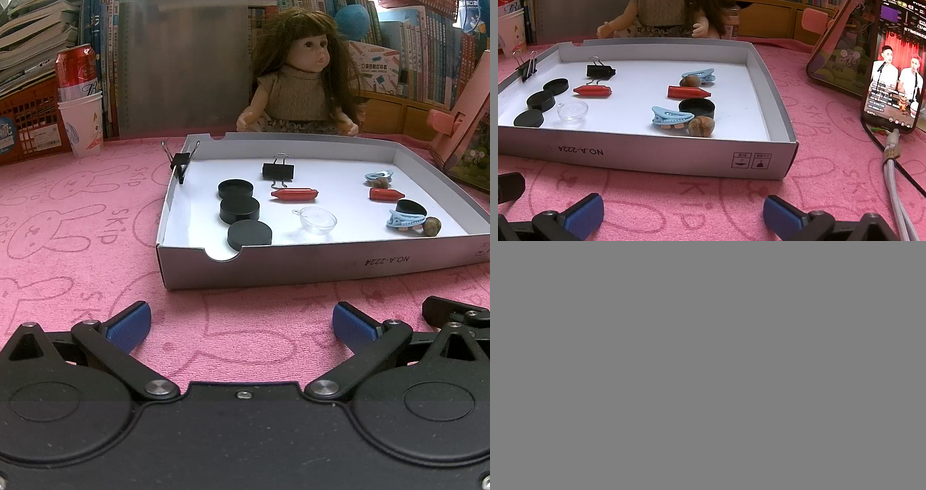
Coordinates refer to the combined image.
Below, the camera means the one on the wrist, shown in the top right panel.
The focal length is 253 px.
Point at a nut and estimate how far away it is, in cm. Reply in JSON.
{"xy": [701, 126], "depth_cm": 20.4}
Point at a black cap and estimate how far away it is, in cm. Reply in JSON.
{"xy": [697, 108], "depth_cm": 23.4}
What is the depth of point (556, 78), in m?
0.313
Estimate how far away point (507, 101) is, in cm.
24.4
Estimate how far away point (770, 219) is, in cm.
12.7
